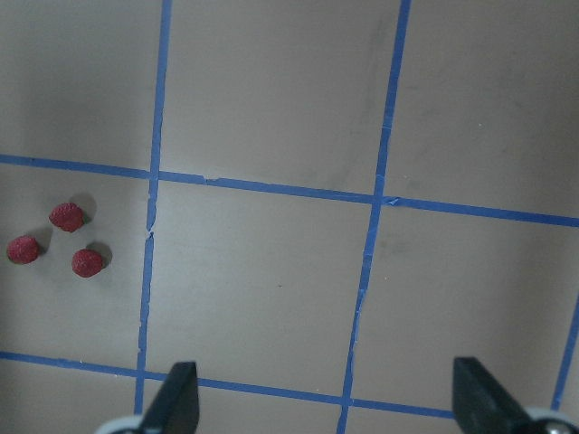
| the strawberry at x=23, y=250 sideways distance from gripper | 305 mm to the left |
